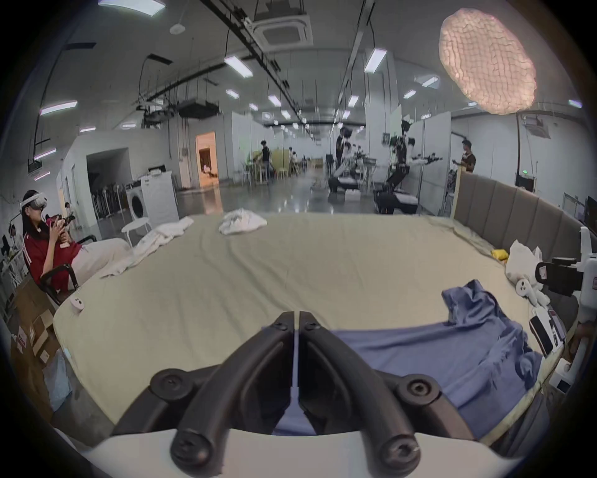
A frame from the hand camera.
Tell me how far into the scene point (384, 198) sits, measured from the camera.
A: 491 centimeters
B: 242 centimeters
C: 119 centimeters
B: 242 centimeters
Tell me the distance from the viewpoint to point (251, 162).
A: 1010 centimeters
B: 610 centimeters
B: 610 centimeters
Is point (285, 317) or point (277, 193) the nearer one?
A: point (277, 193)
B: point (285, 317)
B: point (285, 317)
What's the z-distance of point (326, 271) from the camera?
A: 176 centimeters
B: 327 centimeters
C: 51 centimeters
D: 95 centimeters
C: 51 centimeters
Give me the direct distance from point (187, 195) to point (251, 162).
A: 263 centimeters
B: 475 centimeters
A: 263 centimeters
